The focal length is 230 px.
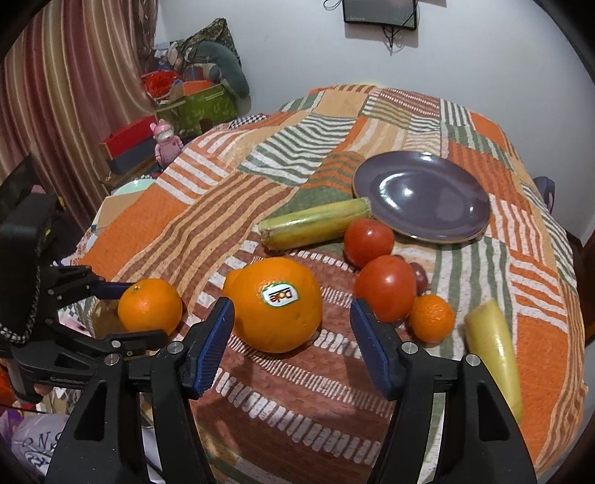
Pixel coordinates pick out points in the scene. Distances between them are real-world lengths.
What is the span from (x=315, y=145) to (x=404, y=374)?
426 millimetres

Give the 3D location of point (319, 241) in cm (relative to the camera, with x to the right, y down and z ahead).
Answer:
(2.8, -0.5, 22.4)

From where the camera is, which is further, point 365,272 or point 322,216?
point 322,216

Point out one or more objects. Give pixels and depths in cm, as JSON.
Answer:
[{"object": "purple plate", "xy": [420, 193], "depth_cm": 26.8}, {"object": "stickered orange", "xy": [277, 305], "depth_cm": 13.0}, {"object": "yellow-green stalk", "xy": [316, 227], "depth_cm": 21.4}]

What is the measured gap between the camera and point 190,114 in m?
1.184

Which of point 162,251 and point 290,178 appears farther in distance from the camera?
point 290,178

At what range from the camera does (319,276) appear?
198mm

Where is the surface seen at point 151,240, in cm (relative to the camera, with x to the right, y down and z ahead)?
(-18.5, -0.9, 26.6)

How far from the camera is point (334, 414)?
4.31 inches

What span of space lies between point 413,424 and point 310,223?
0.187 meters

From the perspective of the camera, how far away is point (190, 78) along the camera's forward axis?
3.646 ft

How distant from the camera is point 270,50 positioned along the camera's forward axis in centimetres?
108.7

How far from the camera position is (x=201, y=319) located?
187 mm

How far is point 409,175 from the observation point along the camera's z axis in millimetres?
289

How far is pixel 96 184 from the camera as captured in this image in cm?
110.7

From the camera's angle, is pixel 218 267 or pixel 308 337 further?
pixel 218 267

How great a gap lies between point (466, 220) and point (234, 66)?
5.385 ft
